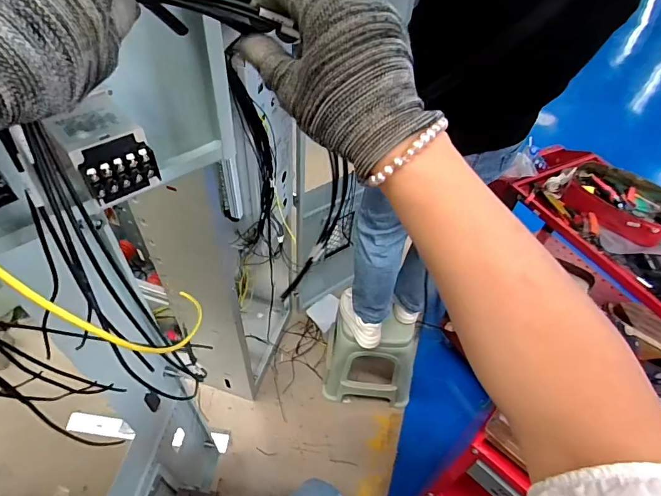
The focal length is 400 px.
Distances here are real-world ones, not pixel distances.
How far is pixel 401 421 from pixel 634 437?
1637mm

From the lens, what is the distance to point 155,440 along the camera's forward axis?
99.3 centimetres

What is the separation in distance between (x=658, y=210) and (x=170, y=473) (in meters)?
1.598

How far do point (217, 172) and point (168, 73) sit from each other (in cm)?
77.7

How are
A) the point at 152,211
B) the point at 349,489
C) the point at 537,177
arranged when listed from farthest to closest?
the point at 349,489 > the point at 537,177 > the point at 152,211

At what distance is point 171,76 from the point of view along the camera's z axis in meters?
0.319

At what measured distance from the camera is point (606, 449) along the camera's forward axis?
19.8cm

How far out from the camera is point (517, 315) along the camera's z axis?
0.696 ft

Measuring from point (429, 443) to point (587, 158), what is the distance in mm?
1156

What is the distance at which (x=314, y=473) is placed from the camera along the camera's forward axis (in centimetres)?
163.9

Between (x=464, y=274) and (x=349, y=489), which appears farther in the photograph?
(x=349, y=489)

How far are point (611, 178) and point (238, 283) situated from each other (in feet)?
4.536

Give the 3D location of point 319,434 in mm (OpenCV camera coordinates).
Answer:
(-46, 799, 1719)

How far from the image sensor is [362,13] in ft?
0.676

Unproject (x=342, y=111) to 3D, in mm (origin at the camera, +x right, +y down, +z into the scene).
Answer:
(6, -74, 218)

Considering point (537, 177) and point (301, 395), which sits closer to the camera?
point (537, 177)

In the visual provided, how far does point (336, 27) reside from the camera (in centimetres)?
20.3

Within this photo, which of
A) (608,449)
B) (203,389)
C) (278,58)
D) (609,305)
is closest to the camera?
(608,449)

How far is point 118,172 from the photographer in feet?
0.836

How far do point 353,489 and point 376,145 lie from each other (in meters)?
1.744

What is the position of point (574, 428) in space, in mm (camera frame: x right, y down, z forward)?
(127, 93, 208)

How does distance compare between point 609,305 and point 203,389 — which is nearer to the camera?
point 609,305

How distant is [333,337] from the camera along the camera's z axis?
1773 mm
